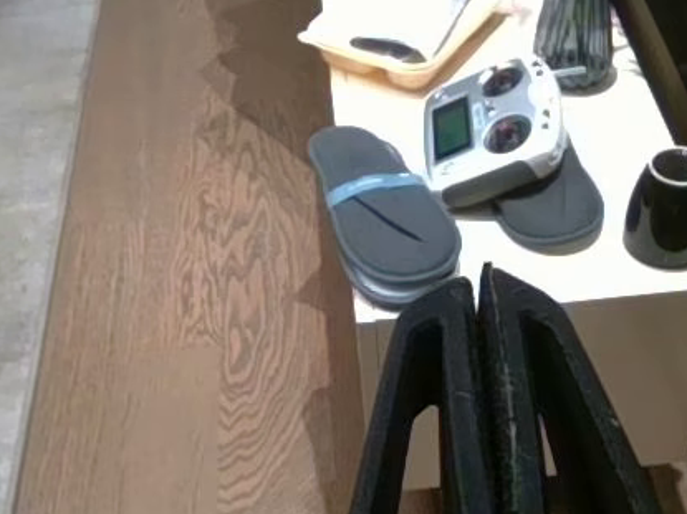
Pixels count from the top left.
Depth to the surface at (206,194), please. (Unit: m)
1.84 m.
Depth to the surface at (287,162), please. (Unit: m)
1.88 m.
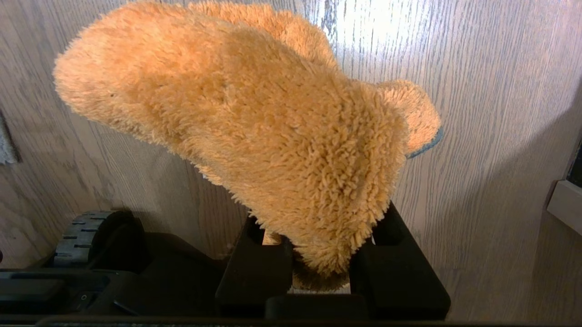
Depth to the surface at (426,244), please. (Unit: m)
0.54 m.
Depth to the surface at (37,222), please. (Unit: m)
0.54 m.
